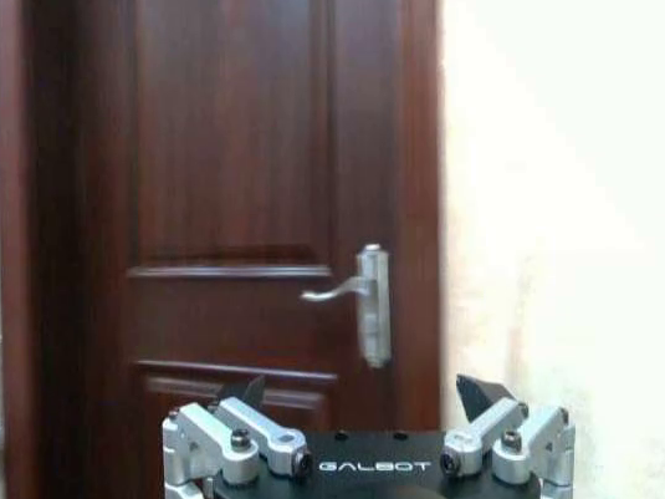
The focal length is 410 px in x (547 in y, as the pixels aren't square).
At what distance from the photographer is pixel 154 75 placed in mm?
834

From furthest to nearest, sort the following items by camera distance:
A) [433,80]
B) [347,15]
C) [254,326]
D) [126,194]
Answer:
[126,194] → [254,326] → [347,15] → [433,80]

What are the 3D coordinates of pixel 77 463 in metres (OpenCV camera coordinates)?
(-0.507, 0.319, 0.815)

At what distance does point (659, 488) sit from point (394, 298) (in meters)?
0.357

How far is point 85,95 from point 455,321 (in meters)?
0.794

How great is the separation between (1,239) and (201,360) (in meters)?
0.410

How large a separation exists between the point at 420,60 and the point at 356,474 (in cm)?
48.0

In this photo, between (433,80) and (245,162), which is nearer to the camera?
(433,80)

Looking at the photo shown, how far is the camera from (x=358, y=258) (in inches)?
26.52

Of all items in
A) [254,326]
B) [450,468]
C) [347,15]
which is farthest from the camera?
[254,326]

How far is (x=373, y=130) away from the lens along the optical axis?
664 mm

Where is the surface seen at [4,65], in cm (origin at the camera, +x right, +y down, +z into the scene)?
(-61.7, -25.9, 77.8)

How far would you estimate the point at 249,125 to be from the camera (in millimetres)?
752

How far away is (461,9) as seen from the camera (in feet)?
1.724

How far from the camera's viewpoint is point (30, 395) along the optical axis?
76.9cm

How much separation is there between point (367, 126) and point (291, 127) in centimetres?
14.0

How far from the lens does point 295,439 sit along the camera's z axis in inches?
5.38

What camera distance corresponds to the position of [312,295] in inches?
27.72

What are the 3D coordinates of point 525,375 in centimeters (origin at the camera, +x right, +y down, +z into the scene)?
(23.8, 11.6, 49.5)

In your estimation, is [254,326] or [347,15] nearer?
[347,15]

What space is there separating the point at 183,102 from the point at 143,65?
0.122m

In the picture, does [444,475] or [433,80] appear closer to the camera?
[444,475]

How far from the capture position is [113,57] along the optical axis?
873 millimetres
